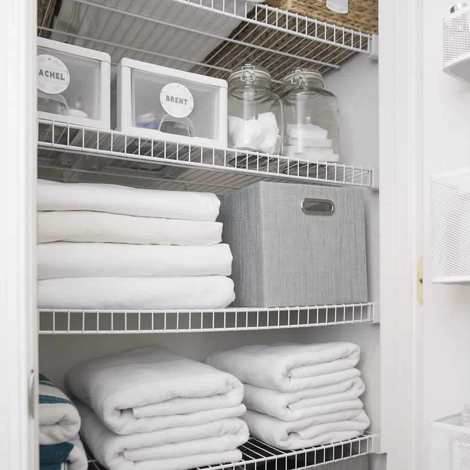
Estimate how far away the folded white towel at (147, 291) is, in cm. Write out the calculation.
Edges: (37, 295), (234, 293)
Physical size ~ 38.3 cm
Apparent size = sqrt((234 - 37)**2 + (295 - 293)**2) = 197 px
Focal length ~ 540 px
Depth = focal length * physical size / apparent size = 540 * 38.3 / 197 = 105.0 cm
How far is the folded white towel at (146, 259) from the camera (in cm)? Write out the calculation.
Edges: (37, 261), (232, 257)
Physical size ~ 37.8 cm
Apparent size = sqrt((232 - 37)**2 + (261 - 257)**2) = 195 px
Depth = focal length * physical size / apparent size = 540 * 37.8 / 195 = 104.7 cm
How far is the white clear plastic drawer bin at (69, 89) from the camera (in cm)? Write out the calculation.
Edges: (74, 45), (74, 123)
Physical size ~ 14.5 cm
Apparent size = 123 - 45 = 78 px
Depth = focal length * physical size / apparent size = 540 * 14.5 / 78 = 100.4 cm
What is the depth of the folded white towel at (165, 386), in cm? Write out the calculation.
Edges: (91, 411), (234, 376)
Physical size ~ 29.9 cm
Apparent size = sqrt((234 - 91)**2 + (411 - 376)**2) = 147 px
Depth = focal length * physical size / apparent size = 540 * 29.9 / 147 = 109.8 cm
